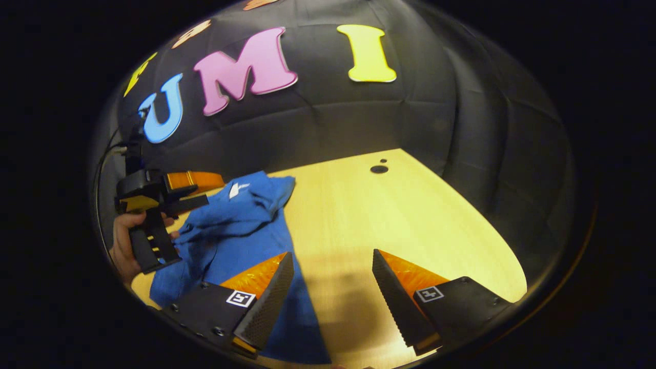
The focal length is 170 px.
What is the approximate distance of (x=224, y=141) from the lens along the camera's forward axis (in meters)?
0.48

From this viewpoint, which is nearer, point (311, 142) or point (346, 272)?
point (346, 272)

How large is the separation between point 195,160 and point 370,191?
67.4 centimetres

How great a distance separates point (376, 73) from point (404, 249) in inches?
21.32

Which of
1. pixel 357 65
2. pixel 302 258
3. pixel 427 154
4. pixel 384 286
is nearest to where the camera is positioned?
pixel 384 286

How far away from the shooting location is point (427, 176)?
380mm

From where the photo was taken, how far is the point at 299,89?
40.2 cm

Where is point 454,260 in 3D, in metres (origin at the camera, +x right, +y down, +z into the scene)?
(0.182, 0.118, 0.164)

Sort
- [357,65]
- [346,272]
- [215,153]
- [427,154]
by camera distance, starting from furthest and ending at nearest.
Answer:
[427,154], [215,153], [357,65], [346,272]

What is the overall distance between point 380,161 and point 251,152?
44.8 centimetres

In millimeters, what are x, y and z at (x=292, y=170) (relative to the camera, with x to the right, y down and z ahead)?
(-134, -73, 582)

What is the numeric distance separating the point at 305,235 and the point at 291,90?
451 mm

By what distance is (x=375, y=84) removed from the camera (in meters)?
0.41

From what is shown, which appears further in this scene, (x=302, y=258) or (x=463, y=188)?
(x=463, y=188)

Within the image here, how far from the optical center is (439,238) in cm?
20.9

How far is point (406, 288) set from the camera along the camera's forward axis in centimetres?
7.4

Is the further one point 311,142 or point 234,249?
point 311,142

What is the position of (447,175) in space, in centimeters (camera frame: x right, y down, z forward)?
(55.4, -7.0, 62.1)

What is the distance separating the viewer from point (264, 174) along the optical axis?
54.9 cm

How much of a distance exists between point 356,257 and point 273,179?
1.312ft

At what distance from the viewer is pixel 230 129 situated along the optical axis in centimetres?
45.5

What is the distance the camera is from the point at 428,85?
0.40 meters

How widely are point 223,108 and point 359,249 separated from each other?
0.59 meters
